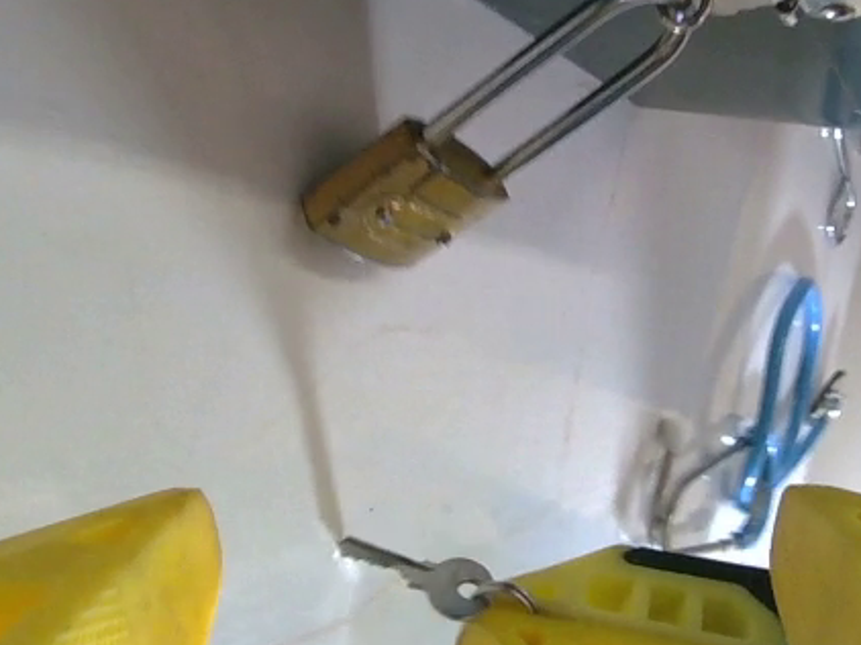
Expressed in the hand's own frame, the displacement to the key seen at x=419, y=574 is 1.6 centimetres to the left, 8.1 centimetres down and 6.4 centimetres forward.
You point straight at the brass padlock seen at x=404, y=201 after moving 1.5 centimetres to the left and 1.7 centimetres up.
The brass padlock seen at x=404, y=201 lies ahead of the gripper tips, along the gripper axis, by 5.7 centimetres.
